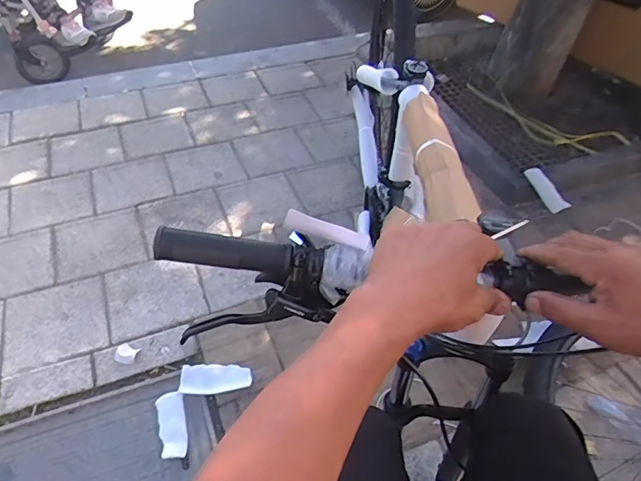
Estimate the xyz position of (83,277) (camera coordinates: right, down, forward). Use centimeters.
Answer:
(-66.0, 10.3, 137.5)

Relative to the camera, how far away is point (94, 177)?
5.494 feet

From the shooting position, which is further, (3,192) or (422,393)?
(3,192)

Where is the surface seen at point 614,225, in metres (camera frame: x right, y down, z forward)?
(0.893, -0.046, 1.505)

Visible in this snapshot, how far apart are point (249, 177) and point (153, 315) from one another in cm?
59.0

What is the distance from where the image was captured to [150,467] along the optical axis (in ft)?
3.406

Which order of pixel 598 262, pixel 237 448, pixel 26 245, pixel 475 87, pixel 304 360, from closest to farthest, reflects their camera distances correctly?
pixel 237 448 → pixel 304 360 → pixel 598 262 → pixel 26 245 → pixel 475 87

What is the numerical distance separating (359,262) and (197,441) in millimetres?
802

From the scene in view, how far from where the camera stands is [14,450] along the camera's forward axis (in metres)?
1.052

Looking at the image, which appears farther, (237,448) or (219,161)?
(219,161)

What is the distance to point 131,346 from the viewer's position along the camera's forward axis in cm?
122.3

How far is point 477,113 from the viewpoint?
1.953m

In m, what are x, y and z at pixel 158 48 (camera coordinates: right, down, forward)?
(-0.855, -1.014, 2.616)

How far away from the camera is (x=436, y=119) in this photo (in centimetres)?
89.8

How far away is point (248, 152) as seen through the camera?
1761mm

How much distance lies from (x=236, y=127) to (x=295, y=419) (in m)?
1.655

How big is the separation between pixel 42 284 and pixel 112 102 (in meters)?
0.877

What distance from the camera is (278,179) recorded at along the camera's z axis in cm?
165.4

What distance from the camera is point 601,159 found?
5.586ft

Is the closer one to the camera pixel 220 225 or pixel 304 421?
pixel 304 421

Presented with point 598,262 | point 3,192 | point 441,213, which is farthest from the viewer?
point 3,192

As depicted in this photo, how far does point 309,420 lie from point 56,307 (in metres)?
1.180

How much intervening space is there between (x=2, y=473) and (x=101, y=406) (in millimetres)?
216
